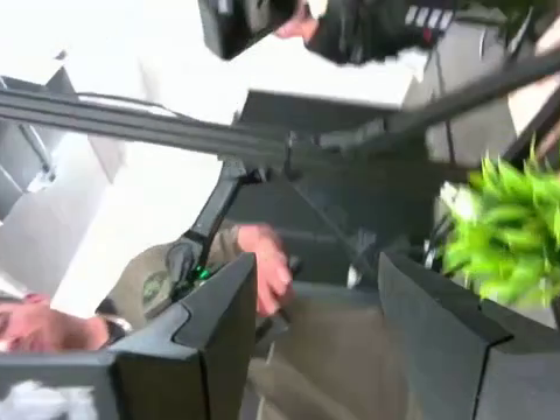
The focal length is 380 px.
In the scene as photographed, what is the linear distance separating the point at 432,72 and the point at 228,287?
384.1cm

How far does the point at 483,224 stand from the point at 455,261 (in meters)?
0.042

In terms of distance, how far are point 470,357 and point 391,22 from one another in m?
1.608

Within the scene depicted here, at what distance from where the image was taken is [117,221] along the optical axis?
3.609 meters

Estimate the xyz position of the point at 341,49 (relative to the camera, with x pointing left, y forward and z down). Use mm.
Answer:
(-229, 1400, -598)

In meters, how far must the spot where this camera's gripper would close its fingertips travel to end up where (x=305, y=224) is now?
2.670

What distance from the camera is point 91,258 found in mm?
3434

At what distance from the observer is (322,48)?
144.1cm

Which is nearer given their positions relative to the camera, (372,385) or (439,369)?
(439,369)

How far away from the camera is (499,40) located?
208.2cm

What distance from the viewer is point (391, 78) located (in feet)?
11.972

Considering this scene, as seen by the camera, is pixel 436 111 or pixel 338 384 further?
pixel 338 384

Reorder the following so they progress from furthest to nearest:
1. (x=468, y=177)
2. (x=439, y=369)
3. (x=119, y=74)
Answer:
(x=119, y=74), (x=468, y=177), (x=439, y=369)

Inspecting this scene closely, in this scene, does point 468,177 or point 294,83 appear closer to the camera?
point 468,177

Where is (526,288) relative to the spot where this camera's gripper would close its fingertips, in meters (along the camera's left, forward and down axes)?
(-0.167, 0.161, 0.040)

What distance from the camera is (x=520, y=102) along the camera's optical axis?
49.6 centimetres

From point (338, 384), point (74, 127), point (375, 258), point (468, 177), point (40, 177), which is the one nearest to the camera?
point (468, 177)

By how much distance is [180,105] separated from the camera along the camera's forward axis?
12.743ft

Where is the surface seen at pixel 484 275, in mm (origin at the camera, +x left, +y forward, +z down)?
(-153, 277, 49)

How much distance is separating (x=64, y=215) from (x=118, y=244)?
50.3 centimetres

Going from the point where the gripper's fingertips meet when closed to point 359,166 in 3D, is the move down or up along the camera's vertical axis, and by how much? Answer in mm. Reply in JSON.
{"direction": "up", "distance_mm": 69}

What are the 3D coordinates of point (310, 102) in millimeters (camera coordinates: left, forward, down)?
(-300, 3646, -1041)

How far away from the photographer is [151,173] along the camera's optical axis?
12.564 ft

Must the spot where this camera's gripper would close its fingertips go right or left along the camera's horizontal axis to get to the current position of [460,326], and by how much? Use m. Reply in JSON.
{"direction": "right", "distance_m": 0.018}

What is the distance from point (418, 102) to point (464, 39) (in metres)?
0.946

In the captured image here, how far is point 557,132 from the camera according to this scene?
1.307ft

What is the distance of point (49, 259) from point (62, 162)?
1.130 metres
